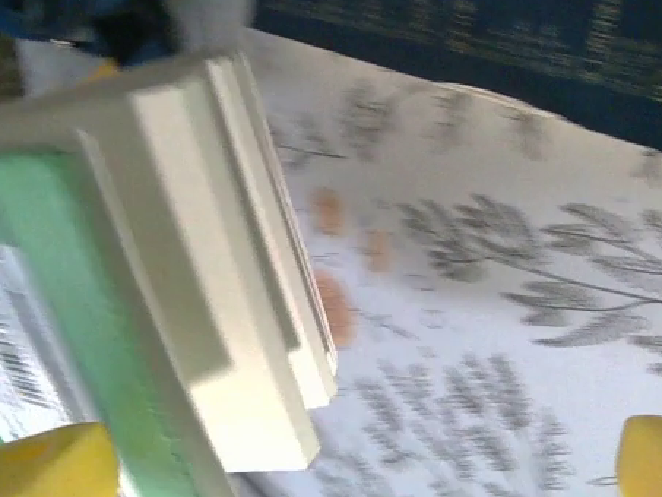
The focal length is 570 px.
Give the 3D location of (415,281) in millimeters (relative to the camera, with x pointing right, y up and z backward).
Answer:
(26, -10, -171)

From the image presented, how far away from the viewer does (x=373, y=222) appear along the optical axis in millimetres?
182

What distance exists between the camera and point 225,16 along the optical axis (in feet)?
0.761

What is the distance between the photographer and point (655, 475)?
83 millimetres

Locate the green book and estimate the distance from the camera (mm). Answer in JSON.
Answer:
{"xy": [79, 374], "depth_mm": 95}

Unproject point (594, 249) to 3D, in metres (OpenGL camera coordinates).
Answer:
(0.057, 0.000, -0.121)

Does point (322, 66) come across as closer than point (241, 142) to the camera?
No

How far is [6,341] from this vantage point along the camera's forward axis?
101 mm

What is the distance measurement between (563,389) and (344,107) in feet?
0.345

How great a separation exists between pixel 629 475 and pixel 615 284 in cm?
4.2

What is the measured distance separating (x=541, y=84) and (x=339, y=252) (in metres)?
0.106

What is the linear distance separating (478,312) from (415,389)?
4.3 centimetres

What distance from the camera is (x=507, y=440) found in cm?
15.5

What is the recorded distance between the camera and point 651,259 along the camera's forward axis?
111mm

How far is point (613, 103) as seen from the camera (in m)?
0.098

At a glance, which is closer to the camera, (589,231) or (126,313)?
(126,313)

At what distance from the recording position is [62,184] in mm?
74

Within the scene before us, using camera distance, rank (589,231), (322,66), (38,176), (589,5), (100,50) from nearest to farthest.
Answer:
(38,176) < (589,5) < (589,231) < (322,66) < (100,50)
